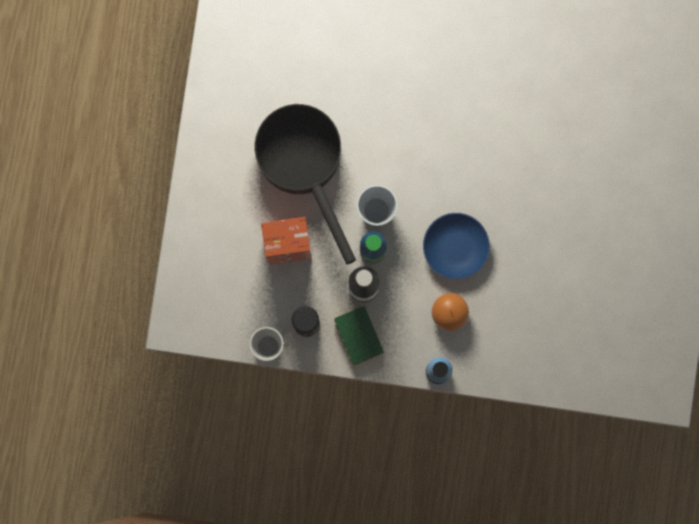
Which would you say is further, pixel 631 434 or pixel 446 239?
pixel 631 434

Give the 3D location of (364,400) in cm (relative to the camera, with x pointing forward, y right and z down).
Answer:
(511.6, 3.4, 31.2)

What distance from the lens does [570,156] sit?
4510mm

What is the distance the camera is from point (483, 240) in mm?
4477

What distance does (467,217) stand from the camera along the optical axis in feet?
14.68

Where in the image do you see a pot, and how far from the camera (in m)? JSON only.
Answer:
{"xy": [302, 158], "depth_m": 4.507}

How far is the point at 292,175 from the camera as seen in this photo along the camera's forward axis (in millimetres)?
4504

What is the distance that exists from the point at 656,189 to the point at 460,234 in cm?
40.1

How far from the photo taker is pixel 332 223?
4.39 metres

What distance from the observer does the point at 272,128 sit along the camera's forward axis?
4512 millimetres

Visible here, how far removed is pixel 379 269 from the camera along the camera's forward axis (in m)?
4.49

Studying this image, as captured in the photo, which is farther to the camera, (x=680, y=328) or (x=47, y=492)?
(x=47, y=492)

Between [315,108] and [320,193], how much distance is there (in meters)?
0.17

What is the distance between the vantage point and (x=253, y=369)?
5.12 metres

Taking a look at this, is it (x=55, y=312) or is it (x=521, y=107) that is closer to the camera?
(x=521, y=107)

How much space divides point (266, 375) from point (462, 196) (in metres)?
0.84

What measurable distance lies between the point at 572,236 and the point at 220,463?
1.08m

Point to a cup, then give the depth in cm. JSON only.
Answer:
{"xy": [266, 343], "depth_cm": 447.5}

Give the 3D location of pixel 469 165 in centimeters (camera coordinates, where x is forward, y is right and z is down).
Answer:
(450.9, 23.9, -19.2)
